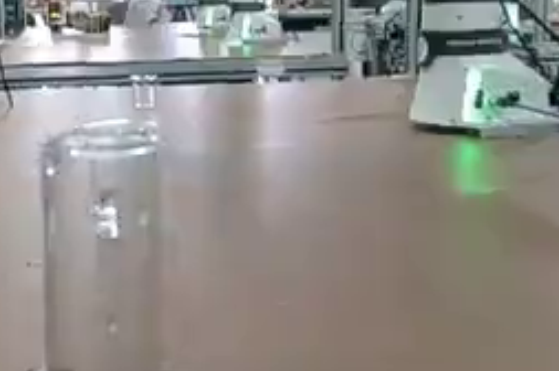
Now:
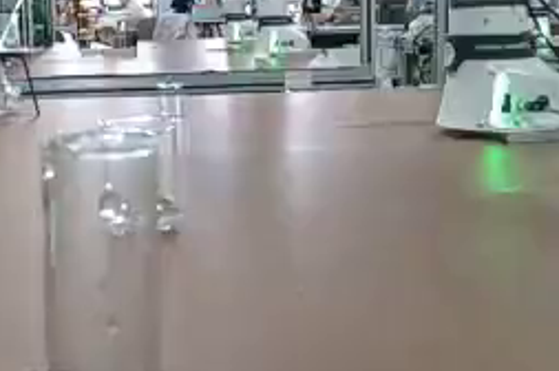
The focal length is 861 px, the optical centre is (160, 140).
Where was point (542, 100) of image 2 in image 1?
[513, 96]
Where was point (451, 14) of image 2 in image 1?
[425, 9]
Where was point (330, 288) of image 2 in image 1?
[308, 298]
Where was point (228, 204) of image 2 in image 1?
[205, 206]
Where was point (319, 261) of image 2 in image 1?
[296, 269]
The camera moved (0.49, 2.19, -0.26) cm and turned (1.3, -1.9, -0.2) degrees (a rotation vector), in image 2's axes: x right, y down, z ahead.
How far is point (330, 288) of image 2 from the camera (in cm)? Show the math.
Match in image 1: (308, 298)
Lens distortion: small
Without the rotation = (308, 298) rotated by (-1.3, 1.9, 0.2) degrees = (338, 320)
Parallax in y = 320 - 288 = 32 px
Pixels from centre = 320 - 140 = 180 px
Depth = (focal length * move down - pixels from centre * move ahead) / parallax = (861 * 2.19 - 180 * (-0.26)) / 32 = (1885.59 - (-46.8)) / 32 = 1932.39 / 32 = 60.4 cm
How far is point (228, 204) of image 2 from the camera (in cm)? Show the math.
Match in image 1: (205, 206)
Lens distortion: small
Without the rotation = (205, 206) rotated by (-1.3, 1.9, 0.2) degrees = (234, 226)
Parallax in y = 226 - 204 = 22 px
Pixels from centre = 226 - 140 = 86 px
Depth = (focal length * move down - pixels from centre * move ahead) / parallax = (861 * 2.19 - 86 * (-0.26)) / 22 = (1885.59 - (-22.36)) / 22 = 1907.95 / 22 = 86.7 cm
